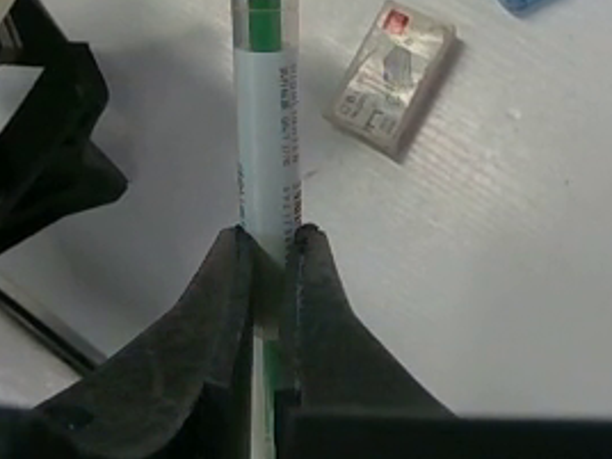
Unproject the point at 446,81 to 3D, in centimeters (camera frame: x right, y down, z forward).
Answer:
(5.5, -5.9, 35.0)

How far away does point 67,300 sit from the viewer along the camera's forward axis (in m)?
0.39

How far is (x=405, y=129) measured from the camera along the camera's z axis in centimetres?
34.3

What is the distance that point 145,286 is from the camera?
377 millimetres

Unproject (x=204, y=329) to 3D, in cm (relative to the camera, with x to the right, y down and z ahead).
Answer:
(-1.1, 1.1, 10.0)

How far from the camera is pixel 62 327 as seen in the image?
38.8 cm

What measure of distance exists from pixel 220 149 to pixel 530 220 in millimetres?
129

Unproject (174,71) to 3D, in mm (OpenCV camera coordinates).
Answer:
(-57, -68, 384)

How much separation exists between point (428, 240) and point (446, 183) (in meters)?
0.02

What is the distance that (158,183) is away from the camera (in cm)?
38.0

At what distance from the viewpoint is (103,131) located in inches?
15.38

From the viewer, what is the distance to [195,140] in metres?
0.38

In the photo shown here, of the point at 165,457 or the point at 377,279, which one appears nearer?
the point at 165,457

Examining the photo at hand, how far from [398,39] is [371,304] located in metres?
0.10

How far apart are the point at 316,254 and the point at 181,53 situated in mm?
272

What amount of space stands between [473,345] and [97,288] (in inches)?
6.23

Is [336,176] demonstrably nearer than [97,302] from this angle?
Yes

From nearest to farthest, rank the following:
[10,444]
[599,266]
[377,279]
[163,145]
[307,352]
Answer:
[10,444]
[307,352]
[599,266]
[377,279]
[163,145]

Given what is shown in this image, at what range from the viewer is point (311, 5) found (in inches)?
14.54

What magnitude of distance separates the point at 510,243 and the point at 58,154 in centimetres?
16.7

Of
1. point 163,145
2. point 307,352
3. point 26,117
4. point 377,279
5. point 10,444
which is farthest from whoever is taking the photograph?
point 163,145

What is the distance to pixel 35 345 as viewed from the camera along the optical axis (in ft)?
1.27
